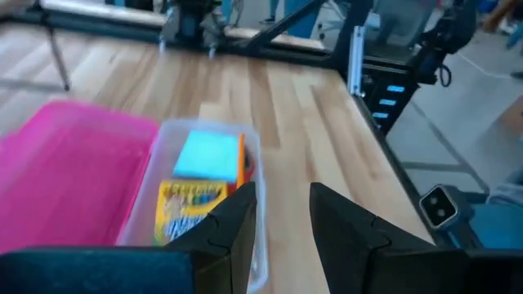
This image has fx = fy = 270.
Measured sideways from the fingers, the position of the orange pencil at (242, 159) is 4 centimeters left.
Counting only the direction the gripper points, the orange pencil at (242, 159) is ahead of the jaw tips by 21 centimeters.
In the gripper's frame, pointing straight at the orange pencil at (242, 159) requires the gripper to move down.
